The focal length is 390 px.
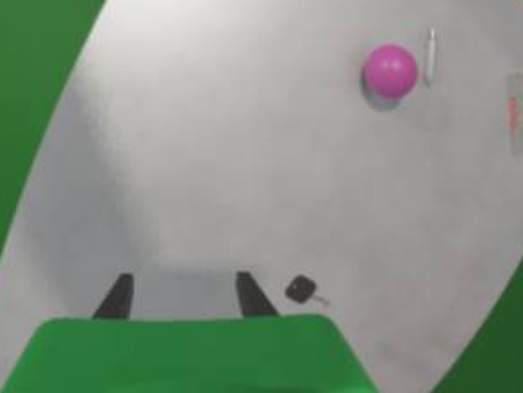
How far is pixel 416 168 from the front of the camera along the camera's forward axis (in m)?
0.33

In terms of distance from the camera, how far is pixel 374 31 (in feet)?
0.96

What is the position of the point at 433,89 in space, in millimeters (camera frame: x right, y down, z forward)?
(156, -90, 317)

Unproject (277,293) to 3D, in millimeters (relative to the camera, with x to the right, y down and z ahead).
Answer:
(16, 86, 338)

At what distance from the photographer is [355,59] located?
295mm

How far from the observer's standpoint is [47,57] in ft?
3.32

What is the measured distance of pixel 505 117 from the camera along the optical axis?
0.34 m

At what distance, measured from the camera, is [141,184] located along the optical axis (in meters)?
0.29

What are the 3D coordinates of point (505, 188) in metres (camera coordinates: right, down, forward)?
(0.268, -0.003, 0.368)

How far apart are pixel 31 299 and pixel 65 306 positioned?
3.2cm

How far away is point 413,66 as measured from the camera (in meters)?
0.26

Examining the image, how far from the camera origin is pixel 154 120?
0.28 metres

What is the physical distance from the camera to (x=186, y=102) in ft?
0.91
